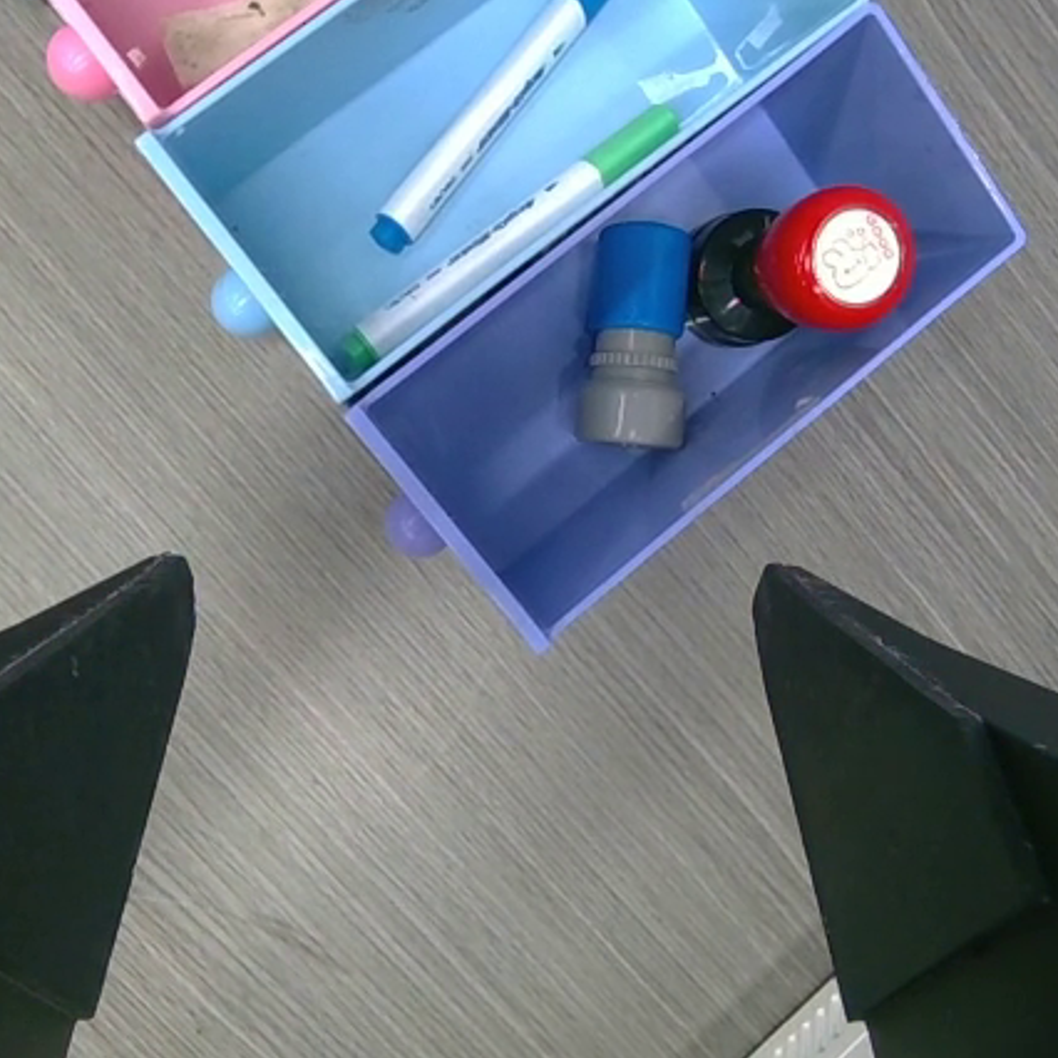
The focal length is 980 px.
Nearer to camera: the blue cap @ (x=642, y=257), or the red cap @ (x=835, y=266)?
the red cap
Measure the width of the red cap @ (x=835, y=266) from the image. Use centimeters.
3.7 cm
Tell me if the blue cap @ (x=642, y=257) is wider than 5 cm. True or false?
false
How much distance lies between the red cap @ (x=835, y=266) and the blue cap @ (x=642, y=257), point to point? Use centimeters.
6.0 cm
